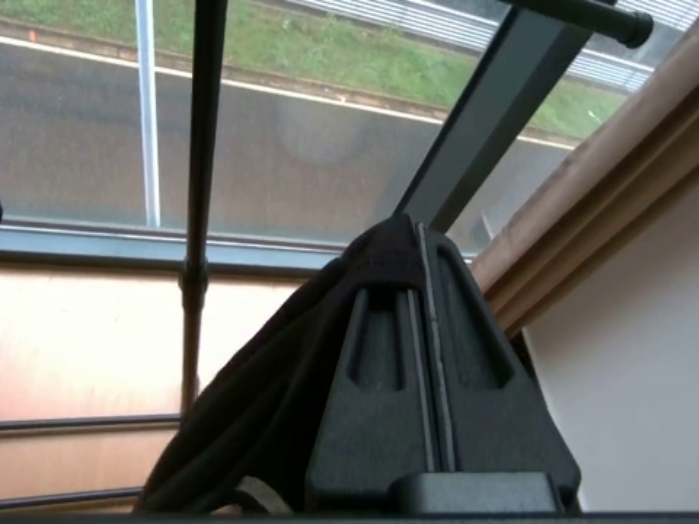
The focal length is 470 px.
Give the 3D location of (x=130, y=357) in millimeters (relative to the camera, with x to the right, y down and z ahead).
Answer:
(-521, 227, 1163)

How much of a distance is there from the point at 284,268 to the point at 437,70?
70.7 cm

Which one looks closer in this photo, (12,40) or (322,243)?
(12,40)

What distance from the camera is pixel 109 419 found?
107.6 cm

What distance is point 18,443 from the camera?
1.010 m

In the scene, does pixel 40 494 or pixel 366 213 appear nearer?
pixel 40 494

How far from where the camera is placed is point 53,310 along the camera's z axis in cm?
115.1

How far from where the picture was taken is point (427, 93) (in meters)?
1.044

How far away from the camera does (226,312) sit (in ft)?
4.284

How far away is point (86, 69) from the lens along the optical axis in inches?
36.39

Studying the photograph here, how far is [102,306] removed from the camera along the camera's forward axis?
47.13 inches

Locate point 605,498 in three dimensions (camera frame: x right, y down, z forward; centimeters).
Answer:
(62.3, 57.6, 111.3)

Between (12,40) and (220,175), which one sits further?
(220,175)

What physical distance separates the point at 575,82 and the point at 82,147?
1048mm

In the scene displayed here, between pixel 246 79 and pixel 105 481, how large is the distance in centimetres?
89.2

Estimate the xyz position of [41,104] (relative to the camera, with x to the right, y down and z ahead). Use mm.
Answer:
(-605, -312, 965)

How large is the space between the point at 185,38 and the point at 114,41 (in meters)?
0.131

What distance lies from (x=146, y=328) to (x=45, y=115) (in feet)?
1.712

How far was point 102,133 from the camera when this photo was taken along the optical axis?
1.054 m

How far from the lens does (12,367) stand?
1066 millimetres

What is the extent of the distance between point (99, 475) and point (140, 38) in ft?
2.906
